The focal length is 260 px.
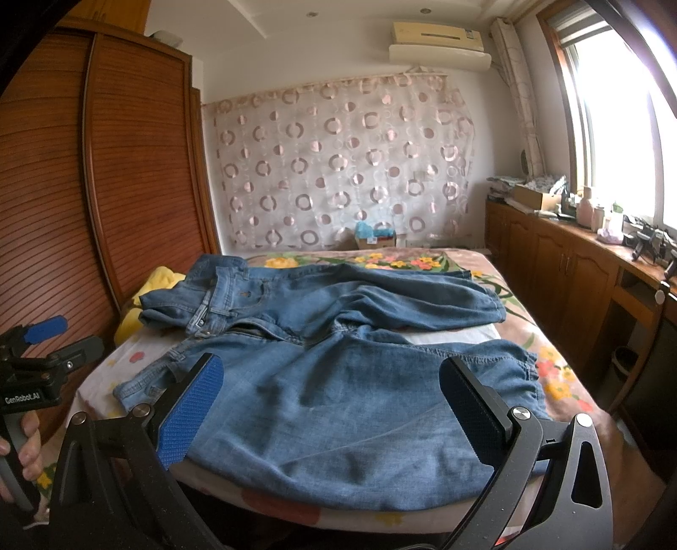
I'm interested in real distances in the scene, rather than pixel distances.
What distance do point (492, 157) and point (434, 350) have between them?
7.385ft

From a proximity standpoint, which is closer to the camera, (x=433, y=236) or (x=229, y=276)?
(x=229, y=276)

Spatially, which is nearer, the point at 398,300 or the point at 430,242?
the point at 398,300

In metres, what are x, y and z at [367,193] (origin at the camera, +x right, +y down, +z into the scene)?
(0.309, -0.722, 2.067)

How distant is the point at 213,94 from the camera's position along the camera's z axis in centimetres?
181.2

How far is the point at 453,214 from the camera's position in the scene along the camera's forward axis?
1981 millimetres

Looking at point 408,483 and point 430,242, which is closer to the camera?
point 408,483

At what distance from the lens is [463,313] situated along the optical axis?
0.381 meters

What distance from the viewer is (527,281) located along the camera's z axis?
4.583 ft

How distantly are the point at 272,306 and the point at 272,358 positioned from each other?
162mm

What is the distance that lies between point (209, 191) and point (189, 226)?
1143 millimetres

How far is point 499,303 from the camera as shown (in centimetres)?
39.6

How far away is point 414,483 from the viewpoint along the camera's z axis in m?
0.161

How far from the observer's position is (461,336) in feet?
1.144

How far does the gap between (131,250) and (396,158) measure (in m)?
1.927

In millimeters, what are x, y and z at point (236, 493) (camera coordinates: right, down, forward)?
(-87, 198, 170)

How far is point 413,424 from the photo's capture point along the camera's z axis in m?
0.213

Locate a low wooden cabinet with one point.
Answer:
(562,262)
